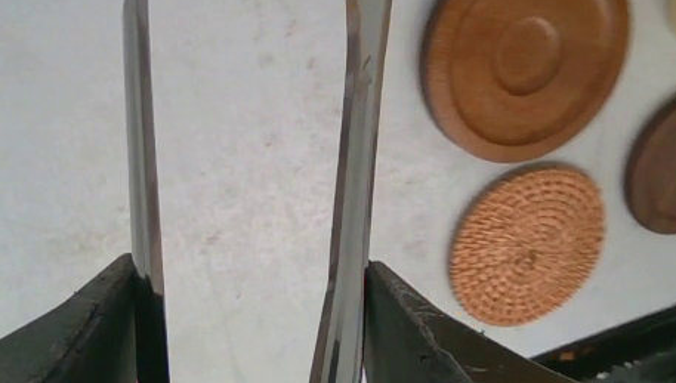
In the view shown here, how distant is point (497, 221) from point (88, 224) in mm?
213

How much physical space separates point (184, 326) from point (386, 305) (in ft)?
0.738

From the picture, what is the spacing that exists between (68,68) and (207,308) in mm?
138

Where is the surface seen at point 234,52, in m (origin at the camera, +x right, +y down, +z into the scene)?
(-0.046, -0.061, 0.276)

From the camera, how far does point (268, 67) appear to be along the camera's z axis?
0.932 feet

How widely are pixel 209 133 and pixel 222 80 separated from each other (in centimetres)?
2.5

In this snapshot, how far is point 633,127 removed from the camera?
37.0 centimetres

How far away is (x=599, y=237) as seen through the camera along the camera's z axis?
386 mm

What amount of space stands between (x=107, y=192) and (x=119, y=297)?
179 millimetres

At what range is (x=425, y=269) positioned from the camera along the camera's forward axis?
0.359 m

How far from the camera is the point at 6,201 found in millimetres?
266

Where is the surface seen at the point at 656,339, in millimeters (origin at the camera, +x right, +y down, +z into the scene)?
(210, 99, 448)

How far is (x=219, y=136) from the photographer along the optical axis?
28.9cm

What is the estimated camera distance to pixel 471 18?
299 mm

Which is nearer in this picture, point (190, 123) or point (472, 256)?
point (190, 123)

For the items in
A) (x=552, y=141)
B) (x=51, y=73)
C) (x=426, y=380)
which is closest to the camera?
(x=426, y=380)

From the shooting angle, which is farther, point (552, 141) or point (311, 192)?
point (552, 141)

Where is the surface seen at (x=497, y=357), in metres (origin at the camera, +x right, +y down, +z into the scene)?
(0.022, 0.023, 0.093)

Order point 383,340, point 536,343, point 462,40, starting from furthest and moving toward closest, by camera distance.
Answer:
point 536,343 > point 462,40 > point 383,340

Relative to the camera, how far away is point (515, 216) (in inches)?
14.14

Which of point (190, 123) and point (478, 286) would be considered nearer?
point (190, 123)

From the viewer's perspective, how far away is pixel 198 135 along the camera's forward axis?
285 mm

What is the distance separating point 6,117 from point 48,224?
5.2 cm
